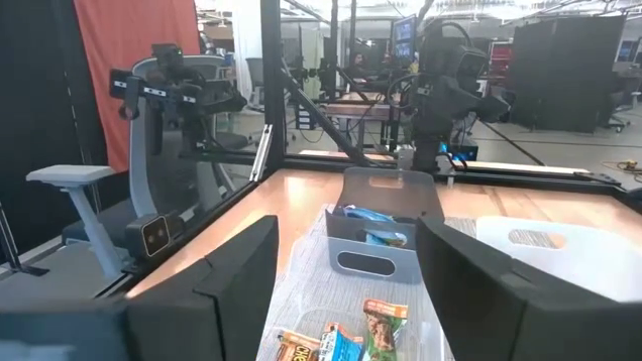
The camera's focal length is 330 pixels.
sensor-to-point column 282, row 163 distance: 84 centimetres
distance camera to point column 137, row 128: 96 centimetres
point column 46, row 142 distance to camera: 194 centimetres
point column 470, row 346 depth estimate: 8 centimetres
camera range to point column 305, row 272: 41 centimetres
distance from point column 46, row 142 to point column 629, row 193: 261 centimetres
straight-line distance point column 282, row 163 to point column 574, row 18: 513 centimetres
